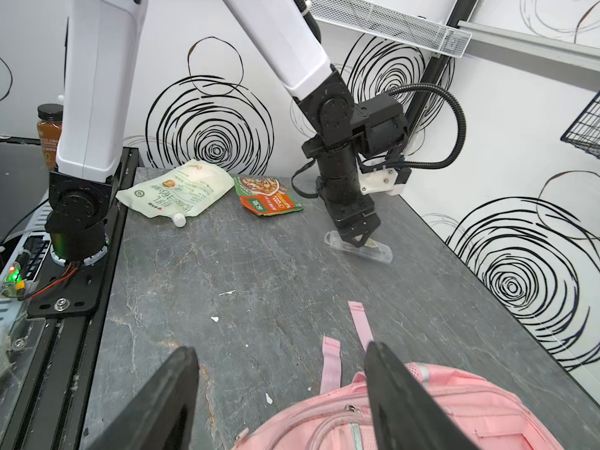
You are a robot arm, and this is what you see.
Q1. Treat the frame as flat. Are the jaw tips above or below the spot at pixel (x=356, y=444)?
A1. In the frame, the jaw tips are above the spot at pixel (x=356, y=444).

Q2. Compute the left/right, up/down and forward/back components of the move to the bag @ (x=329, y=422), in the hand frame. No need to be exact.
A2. Move 2 in right, 6 in down and 2 in forward.

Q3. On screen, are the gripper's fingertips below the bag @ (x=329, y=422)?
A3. No.

